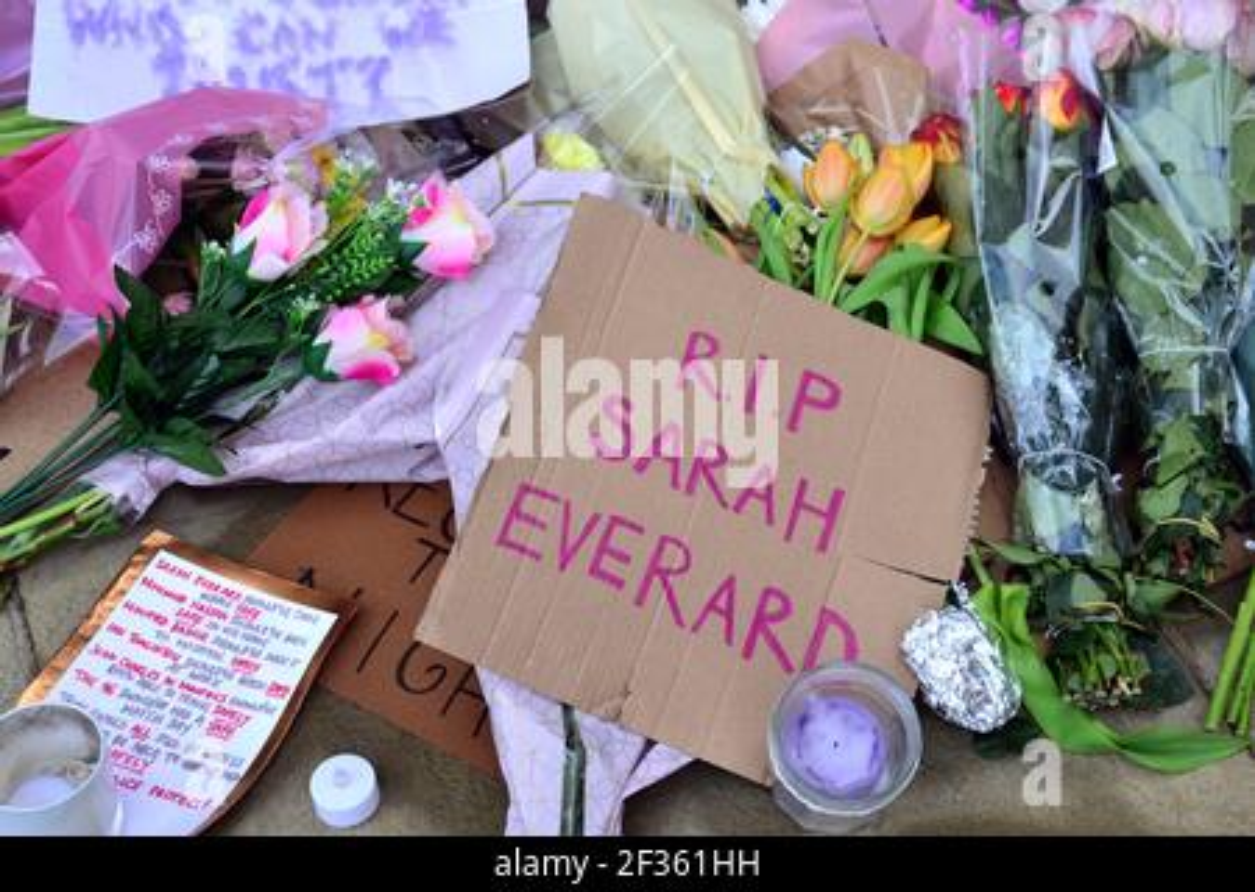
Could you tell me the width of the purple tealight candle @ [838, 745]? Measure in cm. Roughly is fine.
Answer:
My estimate is 7 cm.
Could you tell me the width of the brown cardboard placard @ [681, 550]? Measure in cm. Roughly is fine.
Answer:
My estimate is 36 cm.
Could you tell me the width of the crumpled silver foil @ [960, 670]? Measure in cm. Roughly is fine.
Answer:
My estimate is 6 cm.
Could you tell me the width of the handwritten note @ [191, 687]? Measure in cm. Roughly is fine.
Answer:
My estimate is 14 cm.
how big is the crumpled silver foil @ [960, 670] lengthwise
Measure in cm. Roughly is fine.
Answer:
I'd say 9 cm.
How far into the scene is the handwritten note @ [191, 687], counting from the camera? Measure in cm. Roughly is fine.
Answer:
It's 139 cm away.
